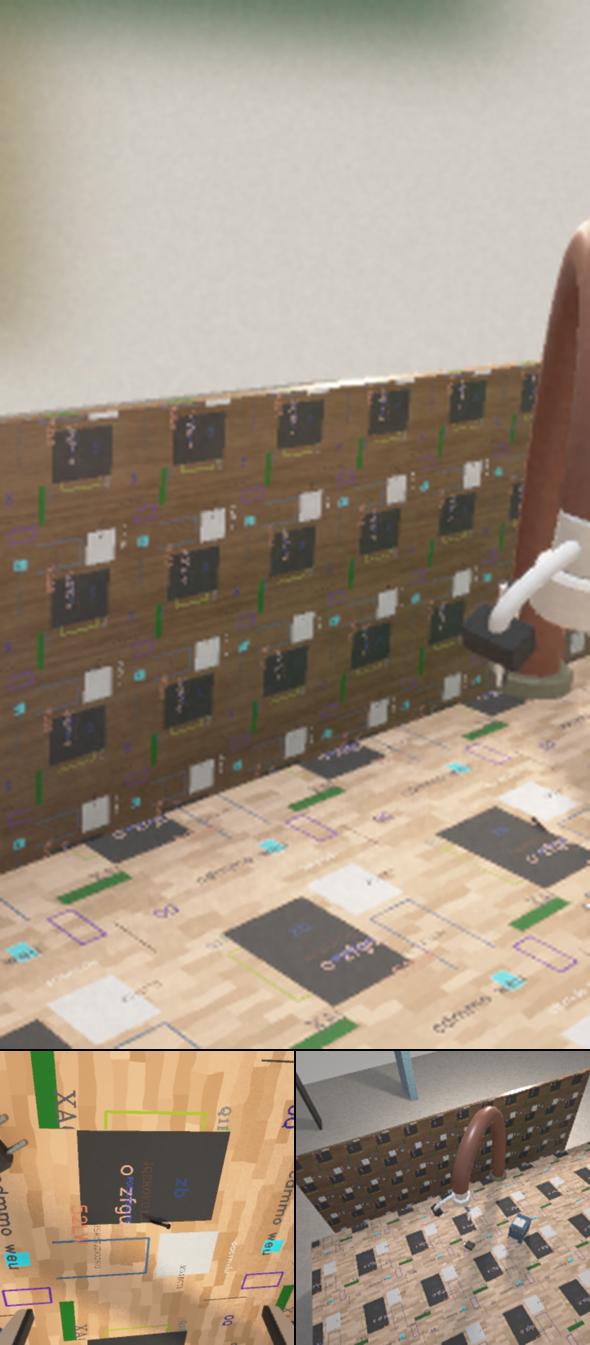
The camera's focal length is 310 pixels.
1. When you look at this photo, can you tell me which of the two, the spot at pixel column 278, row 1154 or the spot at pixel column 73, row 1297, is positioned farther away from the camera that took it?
the spot at pixel column 73, row 1297
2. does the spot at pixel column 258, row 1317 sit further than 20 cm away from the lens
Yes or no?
yes
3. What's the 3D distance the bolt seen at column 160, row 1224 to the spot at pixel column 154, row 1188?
3 cm
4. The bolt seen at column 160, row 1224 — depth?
26 cm
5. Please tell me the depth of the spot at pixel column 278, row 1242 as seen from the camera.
30 cm
